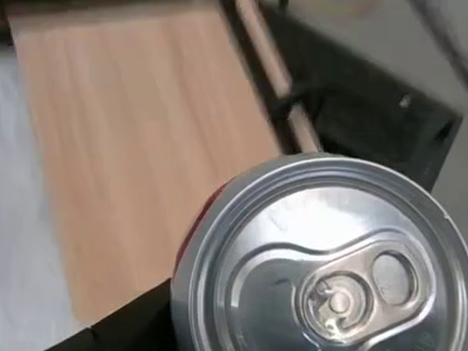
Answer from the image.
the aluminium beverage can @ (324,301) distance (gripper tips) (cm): 3.1
